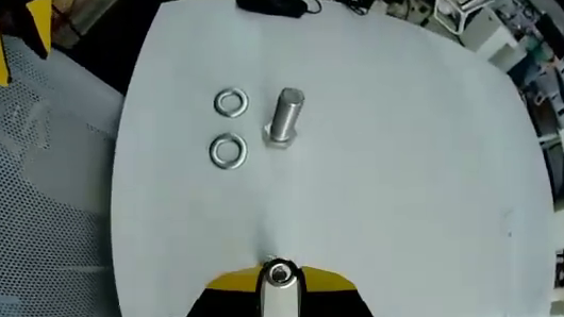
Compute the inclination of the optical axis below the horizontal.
~67°
